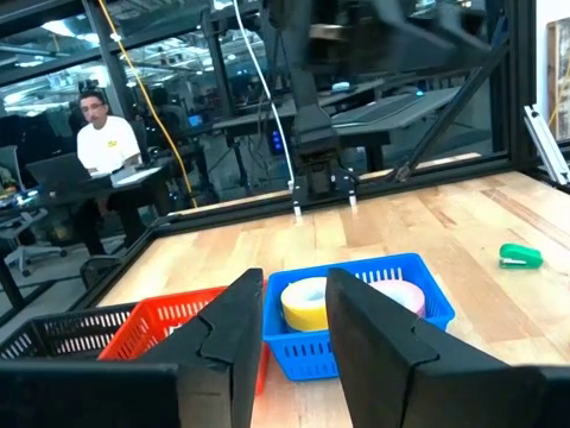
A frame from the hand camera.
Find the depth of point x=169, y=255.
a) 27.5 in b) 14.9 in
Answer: a) 27.5 in
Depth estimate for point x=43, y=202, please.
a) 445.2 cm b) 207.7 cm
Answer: b) 207.7 cm
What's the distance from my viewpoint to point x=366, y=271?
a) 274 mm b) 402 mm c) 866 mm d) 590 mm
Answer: b) 402 mm
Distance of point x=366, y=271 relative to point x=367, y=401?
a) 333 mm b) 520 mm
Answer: a) 333 mm
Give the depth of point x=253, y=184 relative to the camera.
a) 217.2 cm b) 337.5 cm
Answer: b) 337.5 cm
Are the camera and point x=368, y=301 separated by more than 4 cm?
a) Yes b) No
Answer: a) Yes
